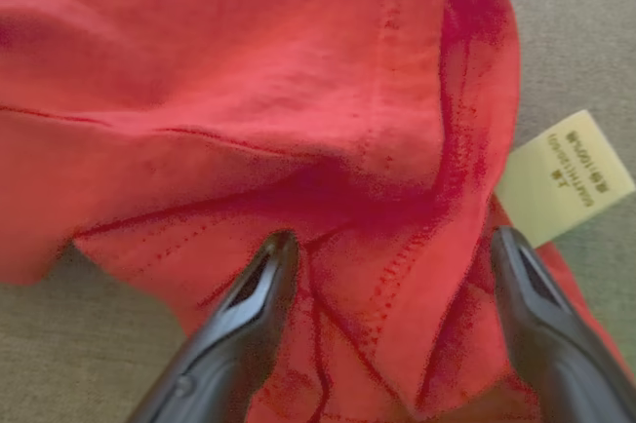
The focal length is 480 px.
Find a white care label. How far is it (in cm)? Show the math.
Pixel: (565, 177)
Endpoints: (506, 212), (612, 147)
Size in the image = sqrt((612 - 506)^2 + (212 - 147)^2) = 124 px
Actual size ≈ 3.0 cm
Distance from the camera = focal length * actual size / size in the image = 480 * 3.0 / 124 = 11.6 cm
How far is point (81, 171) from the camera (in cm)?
10.0
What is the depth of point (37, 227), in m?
0.11
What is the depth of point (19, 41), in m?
0.10
